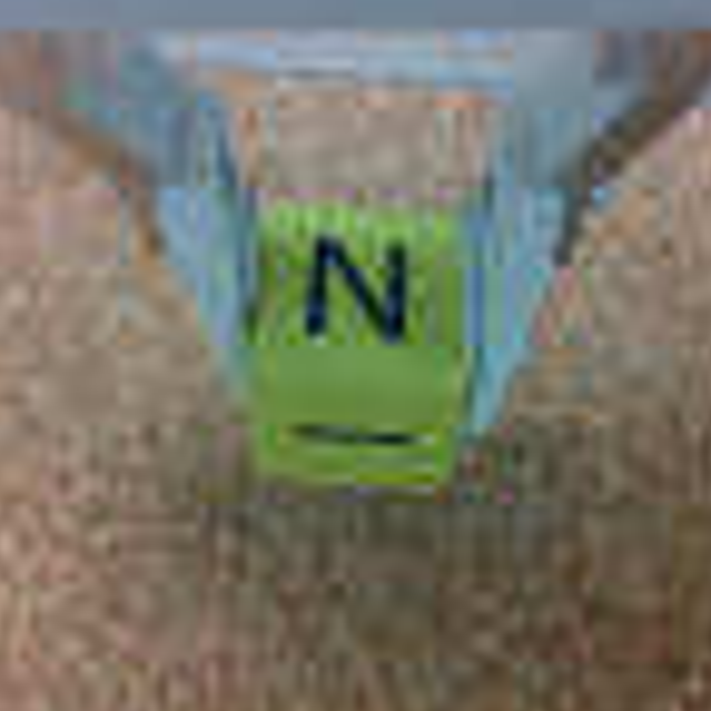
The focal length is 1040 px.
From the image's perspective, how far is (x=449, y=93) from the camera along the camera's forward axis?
29.4 centimetres

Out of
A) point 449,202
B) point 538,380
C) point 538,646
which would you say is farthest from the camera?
point 449,202

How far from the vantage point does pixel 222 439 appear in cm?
23.0

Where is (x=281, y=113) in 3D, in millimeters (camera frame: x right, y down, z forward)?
(-21, -68, 294)

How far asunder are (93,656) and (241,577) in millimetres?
31

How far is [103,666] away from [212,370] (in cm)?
7.1

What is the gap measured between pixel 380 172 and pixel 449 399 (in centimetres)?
12.1

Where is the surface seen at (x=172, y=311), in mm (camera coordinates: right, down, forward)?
(-44, -11, 253)

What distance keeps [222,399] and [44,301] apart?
5.6 centimetres

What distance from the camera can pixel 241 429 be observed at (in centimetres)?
23.1

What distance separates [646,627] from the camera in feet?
0.65

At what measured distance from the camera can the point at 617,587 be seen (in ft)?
0.67

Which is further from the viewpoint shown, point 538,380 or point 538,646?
point 538,380

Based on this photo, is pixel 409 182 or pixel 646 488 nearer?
pixel 646 488

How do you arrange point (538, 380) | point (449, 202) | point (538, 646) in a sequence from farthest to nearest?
point (449, 202) → point (538, 380) → point (538, 646)

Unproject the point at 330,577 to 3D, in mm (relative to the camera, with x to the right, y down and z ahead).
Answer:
(-5, 45, 208)

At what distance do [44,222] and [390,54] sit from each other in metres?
0.11

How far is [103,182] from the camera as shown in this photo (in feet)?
0.93

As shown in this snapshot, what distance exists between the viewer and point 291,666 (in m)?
0.20

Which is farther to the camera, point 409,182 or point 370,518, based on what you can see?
point 409,182

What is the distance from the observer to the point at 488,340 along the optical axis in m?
0.17

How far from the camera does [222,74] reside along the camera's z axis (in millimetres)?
306

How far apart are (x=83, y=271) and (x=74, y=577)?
8.4cm
